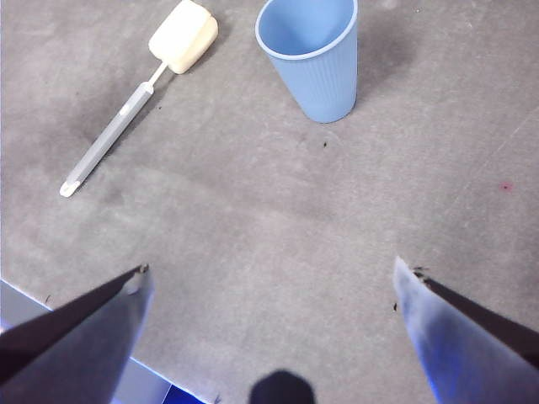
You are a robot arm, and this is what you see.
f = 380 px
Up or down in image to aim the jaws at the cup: up
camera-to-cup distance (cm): 28.7
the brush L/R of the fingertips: left
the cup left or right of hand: right
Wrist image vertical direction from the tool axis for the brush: up
